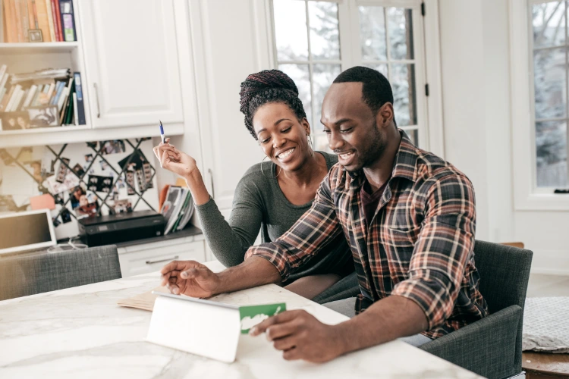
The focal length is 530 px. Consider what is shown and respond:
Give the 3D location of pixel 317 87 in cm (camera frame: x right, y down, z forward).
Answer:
(22, -68, 349)

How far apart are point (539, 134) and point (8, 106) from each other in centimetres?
336

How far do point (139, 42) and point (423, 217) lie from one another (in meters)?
2.01

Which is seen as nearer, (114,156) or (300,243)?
(300,243)

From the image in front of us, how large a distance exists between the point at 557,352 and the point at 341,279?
28.4 inches

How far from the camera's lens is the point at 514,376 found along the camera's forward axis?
117cm

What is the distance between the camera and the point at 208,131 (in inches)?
110

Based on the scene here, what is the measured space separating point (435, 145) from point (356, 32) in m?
1.03

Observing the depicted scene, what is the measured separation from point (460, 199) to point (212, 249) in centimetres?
84

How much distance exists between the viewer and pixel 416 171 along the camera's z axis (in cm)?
122

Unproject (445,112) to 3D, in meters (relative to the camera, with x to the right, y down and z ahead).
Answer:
(1.19, -0.57, 3.87)

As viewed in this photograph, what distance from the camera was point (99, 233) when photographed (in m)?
2.59

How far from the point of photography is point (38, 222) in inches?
105

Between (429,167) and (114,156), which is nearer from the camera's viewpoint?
(429,167)

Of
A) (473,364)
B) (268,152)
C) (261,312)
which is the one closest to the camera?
(261,312)

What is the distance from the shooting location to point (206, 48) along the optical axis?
2770 millimetres

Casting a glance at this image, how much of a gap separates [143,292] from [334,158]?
2.88 feet

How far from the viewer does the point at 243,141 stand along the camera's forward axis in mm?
2865

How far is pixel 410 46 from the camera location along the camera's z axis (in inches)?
152

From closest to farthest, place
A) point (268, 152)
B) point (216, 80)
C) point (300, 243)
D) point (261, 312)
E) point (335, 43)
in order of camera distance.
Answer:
1. point (261, 312)
2. point (300, 243)
3. point (268, 152)
4. point (216, 80)
5. point (335, 43)

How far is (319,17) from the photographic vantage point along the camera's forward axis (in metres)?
3.46

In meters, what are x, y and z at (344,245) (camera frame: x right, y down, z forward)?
(0.19, 0.18, 1.68)

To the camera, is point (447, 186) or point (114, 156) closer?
point (447, 186)
